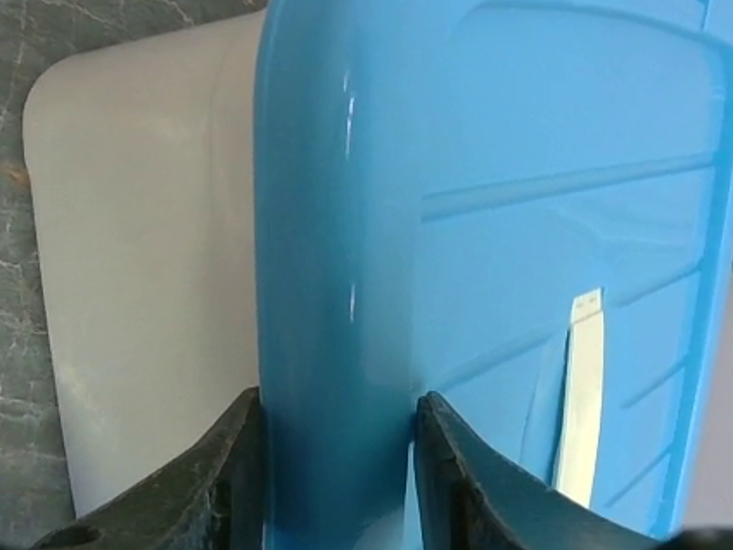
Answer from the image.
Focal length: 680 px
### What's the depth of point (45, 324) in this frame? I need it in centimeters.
approx. 26.4 centimeters

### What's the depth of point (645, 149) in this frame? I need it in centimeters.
approx. 21.1 centimeters

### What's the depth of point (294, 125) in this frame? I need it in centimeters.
approx. 11.7 centimeters

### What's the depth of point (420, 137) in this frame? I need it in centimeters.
approx. 12.7 centimeters

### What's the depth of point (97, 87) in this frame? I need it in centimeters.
approx. 20.6 centimeters

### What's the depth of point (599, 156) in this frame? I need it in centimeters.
approx. 18.9 centimeters

